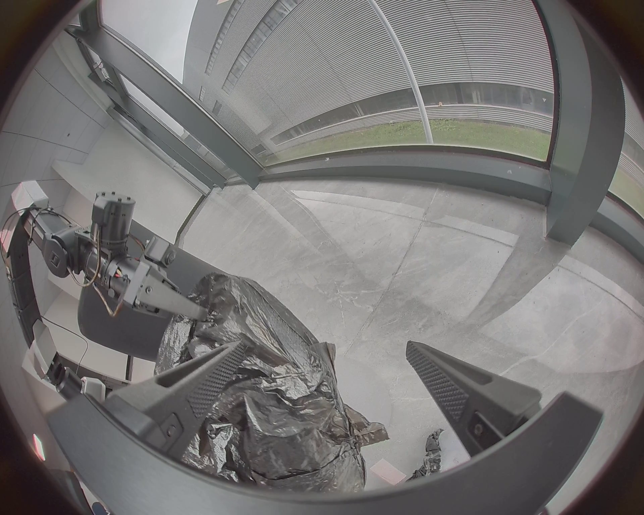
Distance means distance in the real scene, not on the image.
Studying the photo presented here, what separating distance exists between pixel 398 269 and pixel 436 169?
0.869 feet

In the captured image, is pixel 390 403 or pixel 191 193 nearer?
pixel 390 403

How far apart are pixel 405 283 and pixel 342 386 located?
231mm

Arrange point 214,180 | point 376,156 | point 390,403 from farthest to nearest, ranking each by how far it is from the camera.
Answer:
1. point 214,180
2. point 376,156
3. point 390,403

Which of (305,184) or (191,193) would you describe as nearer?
(305,184)

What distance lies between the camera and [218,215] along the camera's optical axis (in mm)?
1468

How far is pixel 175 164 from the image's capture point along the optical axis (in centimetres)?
245.5

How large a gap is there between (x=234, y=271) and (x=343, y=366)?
634 mm

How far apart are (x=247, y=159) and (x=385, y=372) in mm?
1335

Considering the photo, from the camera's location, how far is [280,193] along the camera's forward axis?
847 millimetres

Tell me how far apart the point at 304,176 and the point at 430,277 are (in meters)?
0.707

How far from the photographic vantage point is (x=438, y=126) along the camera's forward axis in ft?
1.002

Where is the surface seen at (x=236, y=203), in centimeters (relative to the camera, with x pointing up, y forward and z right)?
(43.6, 127.4, -68.2)

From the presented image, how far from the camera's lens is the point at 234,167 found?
3.387 feet

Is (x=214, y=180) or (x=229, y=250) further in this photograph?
(x=214, y=180)

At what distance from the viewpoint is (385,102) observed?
0.331 m

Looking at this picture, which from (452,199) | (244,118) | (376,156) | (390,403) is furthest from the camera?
(244,118)

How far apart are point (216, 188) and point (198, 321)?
3.325 meters

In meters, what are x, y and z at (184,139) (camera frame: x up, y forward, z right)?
(1.500, 1.575, -1.740)

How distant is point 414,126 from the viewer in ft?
1.145

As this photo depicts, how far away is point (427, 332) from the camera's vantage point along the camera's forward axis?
0.834ft

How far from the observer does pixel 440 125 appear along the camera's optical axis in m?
0.300

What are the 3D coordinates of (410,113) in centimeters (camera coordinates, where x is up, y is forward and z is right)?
(35.5, 32.0, 21.7)
